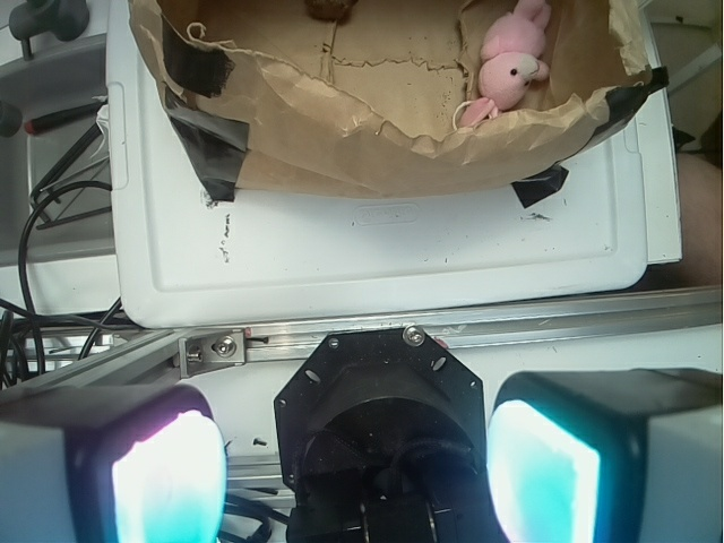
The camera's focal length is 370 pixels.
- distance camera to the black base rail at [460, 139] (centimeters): Not in view.
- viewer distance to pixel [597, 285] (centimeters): 27.7
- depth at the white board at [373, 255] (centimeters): 27.9
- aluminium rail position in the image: [453, 328]
